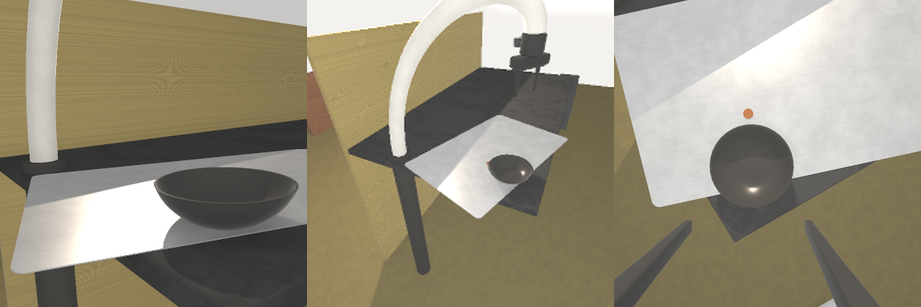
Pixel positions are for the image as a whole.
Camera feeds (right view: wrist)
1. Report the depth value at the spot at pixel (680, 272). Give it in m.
1.411
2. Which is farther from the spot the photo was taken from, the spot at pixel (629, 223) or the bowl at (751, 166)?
spot at pixel (629, 223)
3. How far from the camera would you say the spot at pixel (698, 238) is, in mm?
1398
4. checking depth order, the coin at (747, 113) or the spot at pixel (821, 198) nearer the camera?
coin at (747, 113)
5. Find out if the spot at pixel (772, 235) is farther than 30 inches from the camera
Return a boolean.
True
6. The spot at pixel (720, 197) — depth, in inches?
17.8
